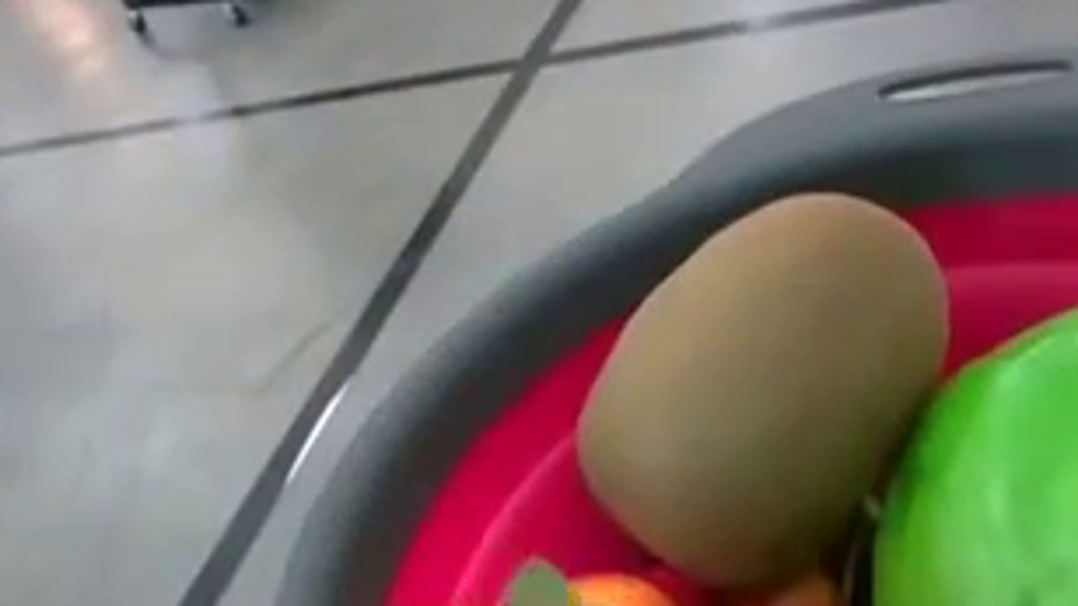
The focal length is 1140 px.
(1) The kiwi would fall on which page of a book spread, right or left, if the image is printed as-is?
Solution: right
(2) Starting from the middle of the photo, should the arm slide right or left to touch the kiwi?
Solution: right
